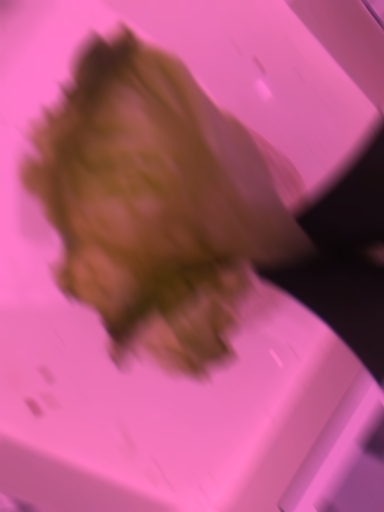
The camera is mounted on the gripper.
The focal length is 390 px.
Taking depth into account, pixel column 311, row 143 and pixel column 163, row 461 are eighteen centimetres apart.
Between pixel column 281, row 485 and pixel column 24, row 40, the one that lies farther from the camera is pixel column 281, row 485.
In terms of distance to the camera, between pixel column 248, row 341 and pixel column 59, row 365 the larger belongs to pixel column 248, row 341.
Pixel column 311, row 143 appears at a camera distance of twenty centimetres.
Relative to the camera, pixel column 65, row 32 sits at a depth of fifteen centimetres.
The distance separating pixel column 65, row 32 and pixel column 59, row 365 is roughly fourteen centimetres.
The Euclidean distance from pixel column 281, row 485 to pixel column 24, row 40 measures twenty-four centimetres.
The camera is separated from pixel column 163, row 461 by twenty centimetres.
